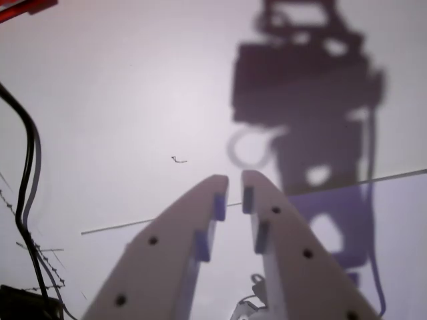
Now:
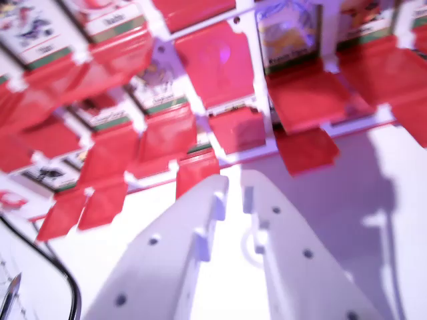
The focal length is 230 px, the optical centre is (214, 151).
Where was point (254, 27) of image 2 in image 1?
out of view
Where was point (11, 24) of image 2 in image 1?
out of view
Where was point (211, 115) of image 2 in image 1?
out of view
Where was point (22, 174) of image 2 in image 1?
out of view
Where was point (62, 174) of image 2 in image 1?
out of view
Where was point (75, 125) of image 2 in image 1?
out of view
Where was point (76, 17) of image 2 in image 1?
out of view
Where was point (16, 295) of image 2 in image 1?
out of view
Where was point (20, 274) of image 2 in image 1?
out of view
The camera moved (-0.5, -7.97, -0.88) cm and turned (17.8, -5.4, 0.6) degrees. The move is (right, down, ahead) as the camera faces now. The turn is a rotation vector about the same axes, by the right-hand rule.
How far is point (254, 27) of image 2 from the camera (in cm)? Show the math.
Same point in image 1: out of view, so can't triangulate
Estimated depth ≈ 8.9 cm
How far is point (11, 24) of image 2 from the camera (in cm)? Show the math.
Same point in image 1: out of view, so can't triangulate
Estimated depth ≈ 8.1 cm
